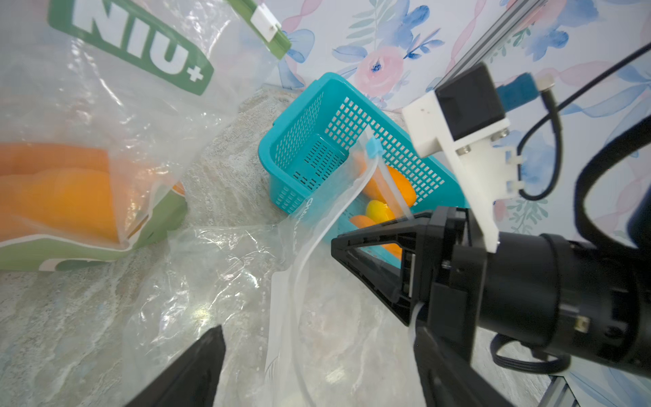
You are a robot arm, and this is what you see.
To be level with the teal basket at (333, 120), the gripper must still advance 42.1 cm.
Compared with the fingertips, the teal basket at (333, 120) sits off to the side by 2.6 cm to the right.
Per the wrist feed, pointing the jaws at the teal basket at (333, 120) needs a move up.
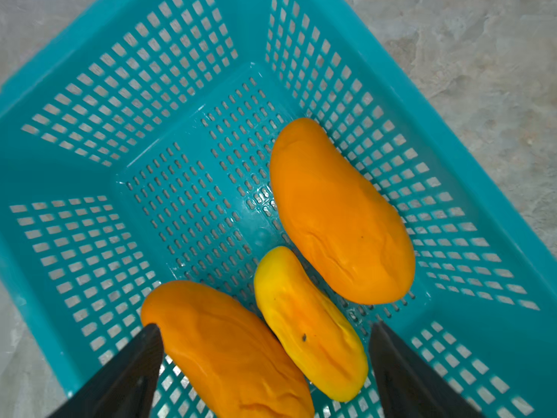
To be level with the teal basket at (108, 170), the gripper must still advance 17.4 cm.
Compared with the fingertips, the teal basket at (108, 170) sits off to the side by 16.5 cm to the left.
